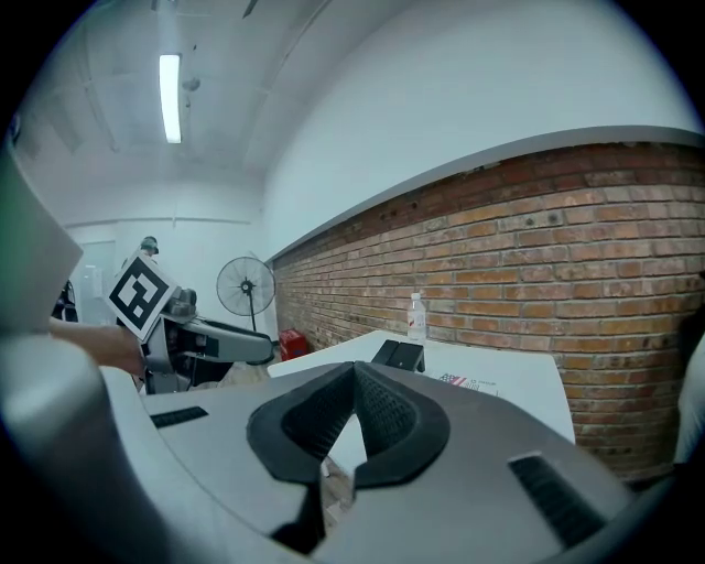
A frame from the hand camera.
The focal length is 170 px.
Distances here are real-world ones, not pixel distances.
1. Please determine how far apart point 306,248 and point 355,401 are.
161cm.
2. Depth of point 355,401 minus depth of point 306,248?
-149cm.
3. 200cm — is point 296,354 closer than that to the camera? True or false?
True.
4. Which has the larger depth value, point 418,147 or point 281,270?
Point 281,270.
